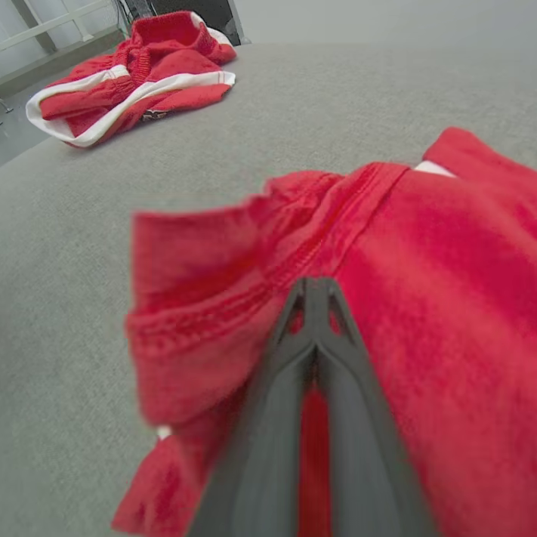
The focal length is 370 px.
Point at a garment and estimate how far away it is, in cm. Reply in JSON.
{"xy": [161, 76], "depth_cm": 34.2}
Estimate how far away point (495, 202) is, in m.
0.127
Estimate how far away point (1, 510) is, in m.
0.134
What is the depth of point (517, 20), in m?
0.523
